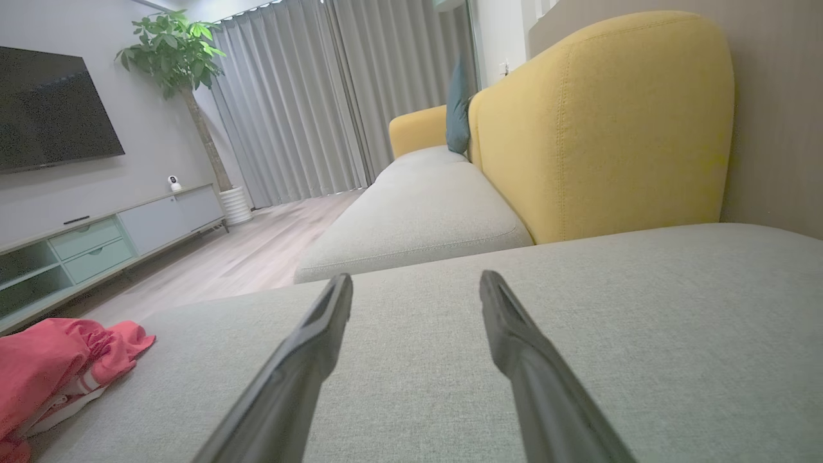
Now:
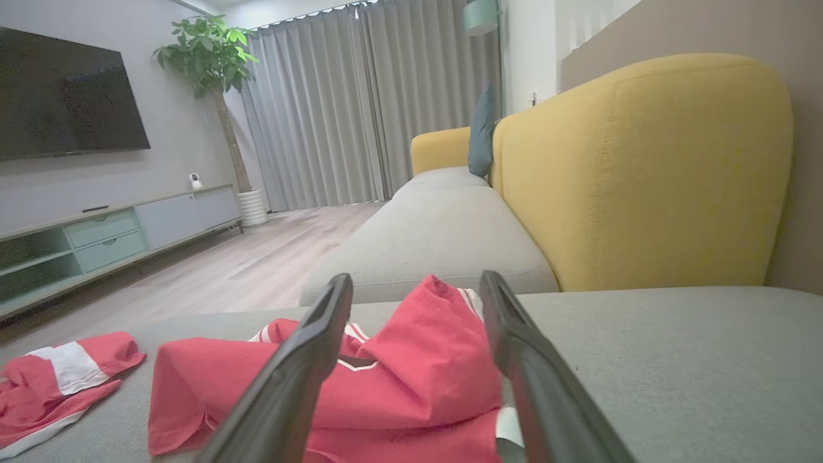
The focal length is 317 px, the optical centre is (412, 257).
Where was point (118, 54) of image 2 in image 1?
[80, 59]
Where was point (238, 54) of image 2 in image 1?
[203, 49]
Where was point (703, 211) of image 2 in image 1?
[656, 159]
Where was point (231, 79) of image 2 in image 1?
[200, 76]
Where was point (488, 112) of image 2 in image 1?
[462, 88]
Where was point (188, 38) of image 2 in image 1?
[150, 37]
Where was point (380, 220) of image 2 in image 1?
[364, 202]
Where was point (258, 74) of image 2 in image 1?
[227, 68]
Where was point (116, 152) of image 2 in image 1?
[90, 161]
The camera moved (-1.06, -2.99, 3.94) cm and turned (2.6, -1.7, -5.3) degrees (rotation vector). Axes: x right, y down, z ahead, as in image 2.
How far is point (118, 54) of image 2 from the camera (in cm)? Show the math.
In image 1: (80, 59)
Lens distortion: too large to triangulate
Depth by eye ≈ 224.6 cm
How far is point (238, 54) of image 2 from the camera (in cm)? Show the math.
In image 1: (203, 49)
Lens distortion: small
Corrected for the turn = (203, 49) rotated by (-2.6, 1.7, 5.3) degrees = (240, 55)
Shift in x = 240 - 238 = 2 px, too small to triangulate
Depth by eye ≈ 292.0 cm
